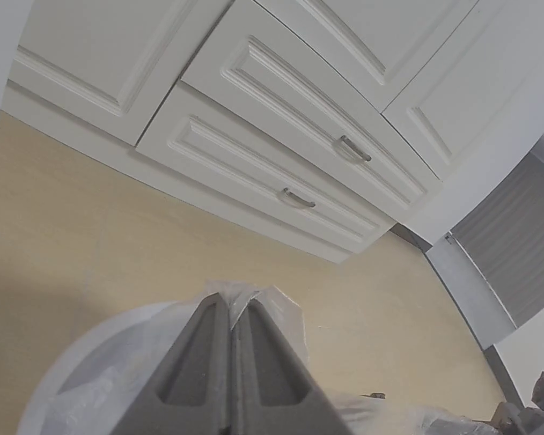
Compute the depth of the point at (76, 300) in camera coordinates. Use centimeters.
approximately 33.9 cm
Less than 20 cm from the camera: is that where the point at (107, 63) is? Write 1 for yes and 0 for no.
0
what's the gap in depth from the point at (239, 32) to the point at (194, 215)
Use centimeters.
approximately 26.8 cm
